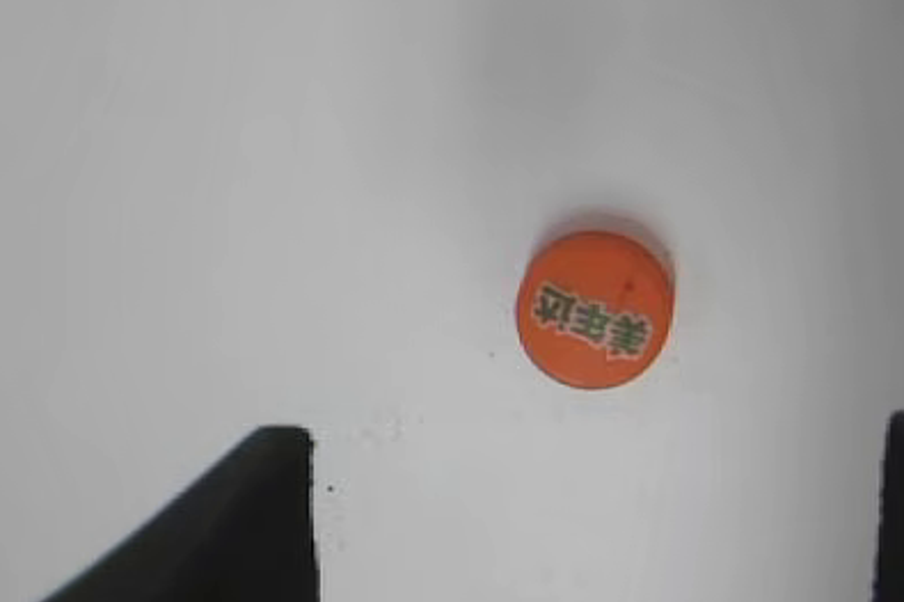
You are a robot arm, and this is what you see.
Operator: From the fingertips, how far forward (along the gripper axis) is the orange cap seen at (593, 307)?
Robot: around 0.080m
